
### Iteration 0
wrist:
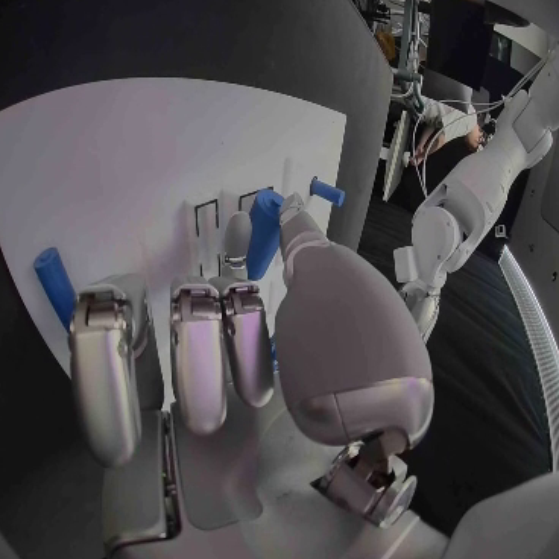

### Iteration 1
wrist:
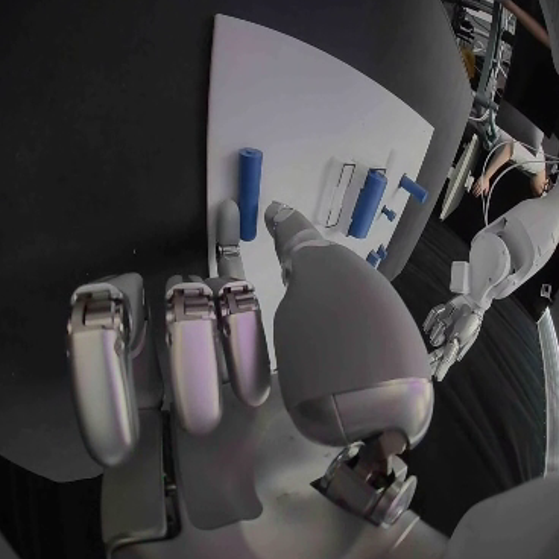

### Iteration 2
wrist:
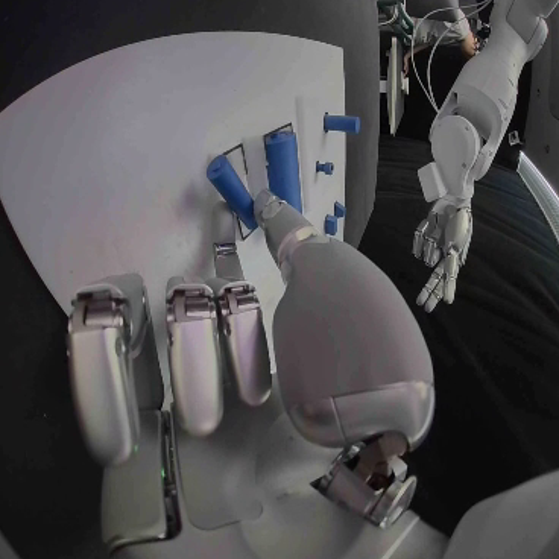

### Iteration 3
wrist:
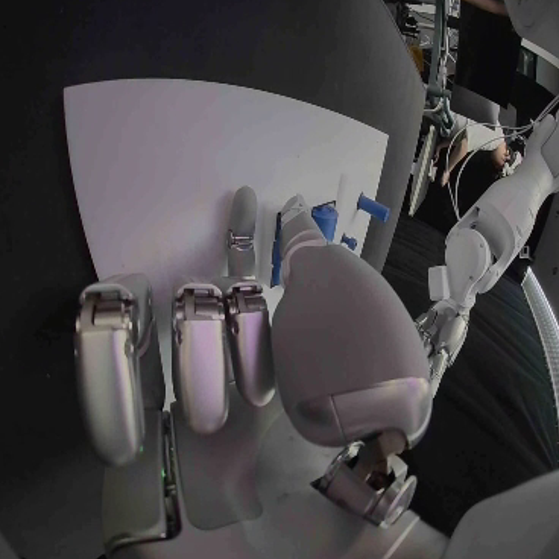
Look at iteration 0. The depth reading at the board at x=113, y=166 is 0.080 meters.
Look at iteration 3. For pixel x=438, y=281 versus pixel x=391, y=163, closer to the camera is pixel x=438, y=281.
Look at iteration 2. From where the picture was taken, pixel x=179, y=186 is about 0.108 meters away.
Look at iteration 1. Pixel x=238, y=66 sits 0.084 meters from the camera.
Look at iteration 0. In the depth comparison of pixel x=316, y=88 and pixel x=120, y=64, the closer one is pixel x=120, y=64.
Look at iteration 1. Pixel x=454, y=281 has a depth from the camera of 0.291 meters.
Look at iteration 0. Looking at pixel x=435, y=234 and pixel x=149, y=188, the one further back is pixel x=435, y=234.
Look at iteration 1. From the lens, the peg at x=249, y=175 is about 0.112 meters away.
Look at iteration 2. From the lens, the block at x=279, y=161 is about 0.139 meters away.
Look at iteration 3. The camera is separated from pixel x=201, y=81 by 0.078 meters.
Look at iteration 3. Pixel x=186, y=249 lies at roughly 0.111 meters from the camera.
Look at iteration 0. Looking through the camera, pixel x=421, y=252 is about 0.288 meters away.
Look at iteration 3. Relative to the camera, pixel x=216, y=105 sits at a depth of 0.089 meters.
